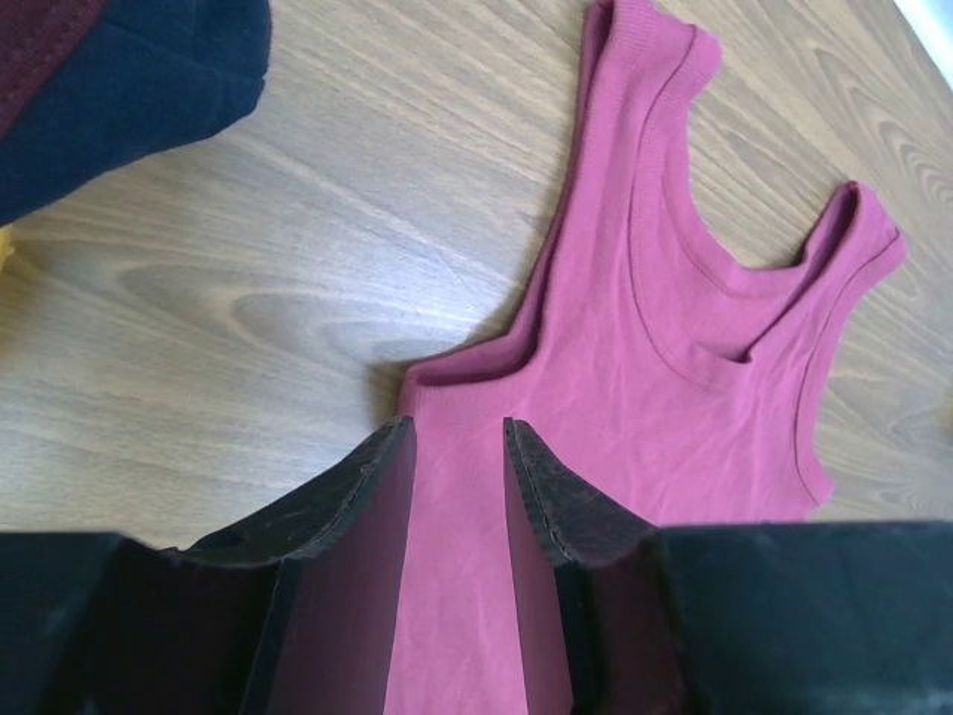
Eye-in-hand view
end effector to the navy cloth seen at (164,73) axial	0.034 m.
the red cloth seen at (40,30) camera depth	0.093 m.
the red cloth seen at (40,30) lateral offset	Left by 0.065 m.
